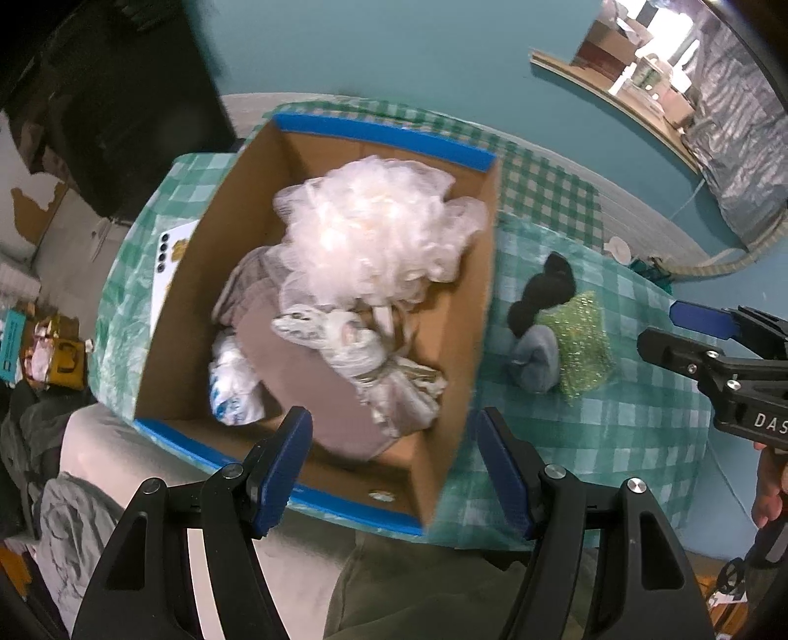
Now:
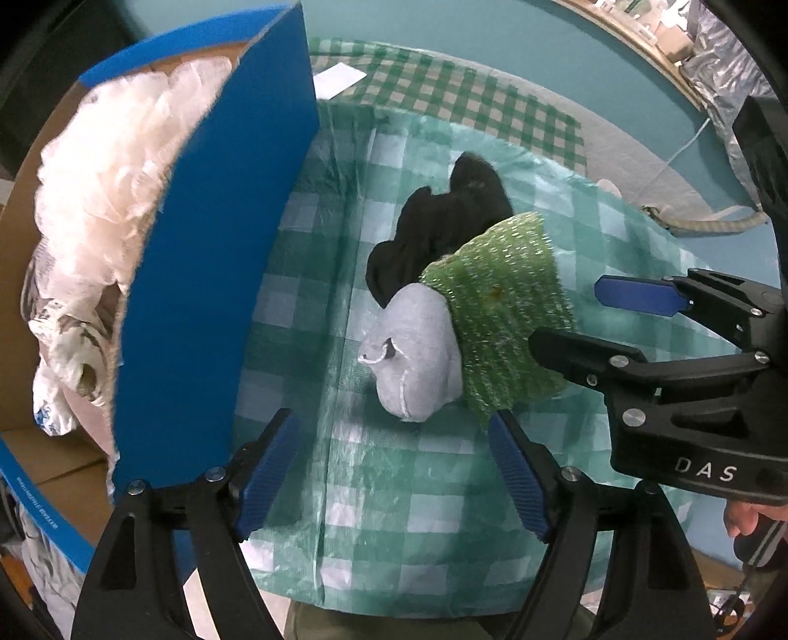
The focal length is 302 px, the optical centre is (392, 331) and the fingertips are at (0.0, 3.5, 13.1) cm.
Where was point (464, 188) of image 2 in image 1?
[555, 274]
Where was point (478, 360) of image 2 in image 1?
[566, 363]
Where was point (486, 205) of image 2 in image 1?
[566, 284]
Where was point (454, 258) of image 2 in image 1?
[556, 312]
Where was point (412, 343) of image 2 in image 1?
[543, 354]
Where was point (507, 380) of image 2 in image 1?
[578, 375]
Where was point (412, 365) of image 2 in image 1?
[544, 365]
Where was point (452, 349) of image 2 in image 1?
[557, 358]
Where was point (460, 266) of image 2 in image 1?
[560, 316]
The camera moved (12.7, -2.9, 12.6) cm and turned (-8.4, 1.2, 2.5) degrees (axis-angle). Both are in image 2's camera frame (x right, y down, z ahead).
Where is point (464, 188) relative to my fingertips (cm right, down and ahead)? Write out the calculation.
Match in image 1: (555, 274)
Lens distortion: too large to triangulate
Depth ≈ 16.0 cm
Right of the camera ≈ 4.2 cm
Down from the camera ≈ -8.4 cm
From the fingertips = (right, down, depth) - fingertips = (4.2, -8.4, 16.0) - (0.0, 3.5, 13.1) = (4.2, -11.9, 2.9) cm
Between the fingers? no
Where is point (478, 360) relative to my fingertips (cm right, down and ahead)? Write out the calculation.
Match in image 1: (566, 363)
Lens distortion: too large to triangulate
Depth ≈ 14.8 cm
Right of the camera ≈ 4.4 cm
Down from the camera ≈ 1.4 cm
From the fingertips = (right, down, depth) - fingertips = (4.4, 1.4, 14.8) - (0.0, 3.5, 13.1) = (4.4, -2.1, 1.7) cm
Between the fingers? no
